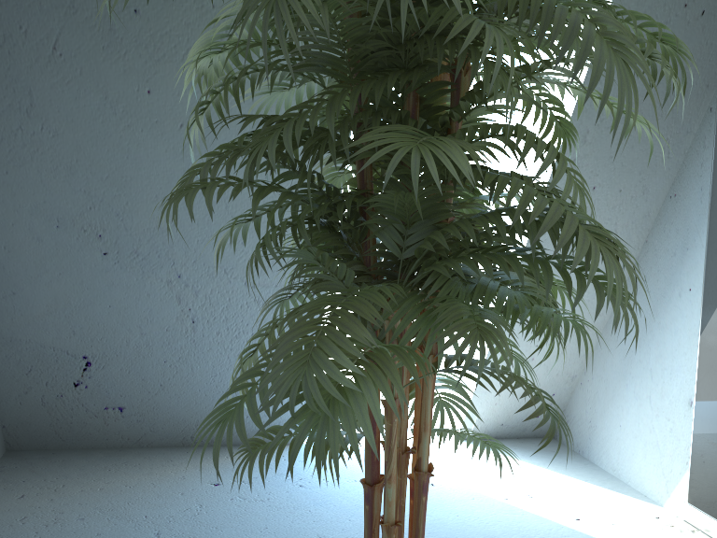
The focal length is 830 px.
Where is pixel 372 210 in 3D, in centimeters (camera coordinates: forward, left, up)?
(147, -2, 10)

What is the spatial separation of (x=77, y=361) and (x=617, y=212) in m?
1.92

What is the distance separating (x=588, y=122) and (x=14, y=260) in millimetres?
1809

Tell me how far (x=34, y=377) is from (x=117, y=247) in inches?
26.2

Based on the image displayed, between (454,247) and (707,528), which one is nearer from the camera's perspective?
(454,247)

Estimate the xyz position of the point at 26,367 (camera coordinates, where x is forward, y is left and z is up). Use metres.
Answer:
(2.89, 1.14, -0.34)

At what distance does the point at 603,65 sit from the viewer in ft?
3.33

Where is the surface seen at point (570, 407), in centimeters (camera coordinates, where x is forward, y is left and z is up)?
(341, -89, -58)

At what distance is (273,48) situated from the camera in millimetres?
2243

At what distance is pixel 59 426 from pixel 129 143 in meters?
1.28

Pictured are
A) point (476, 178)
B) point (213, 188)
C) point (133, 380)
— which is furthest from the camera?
point (133, 380)

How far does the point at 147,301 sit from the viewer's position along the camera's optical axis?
2764 millimetres

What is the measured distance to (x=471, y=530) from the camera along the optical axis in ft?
8.05

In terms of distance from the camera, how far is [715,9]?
233 centimetres

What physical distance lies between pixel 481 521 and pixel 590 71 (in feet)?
4.59

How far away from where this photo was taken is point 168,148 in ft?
7.87

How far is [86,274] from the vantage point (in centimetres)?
266

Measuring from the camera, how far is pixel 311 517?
2531 mm

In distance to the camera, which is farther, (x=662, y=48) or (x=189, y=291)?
(x=189, y=291)

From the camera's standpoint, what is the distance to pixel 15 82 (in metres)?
2.22

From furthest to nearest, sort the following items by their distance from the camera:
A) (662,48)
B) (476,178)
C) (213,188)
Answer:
(662,48) > (213,188) > (476,178)

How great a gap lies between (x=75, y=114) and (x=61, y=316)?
30.1 inches

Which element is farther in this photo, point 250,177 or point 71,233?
point 71,233
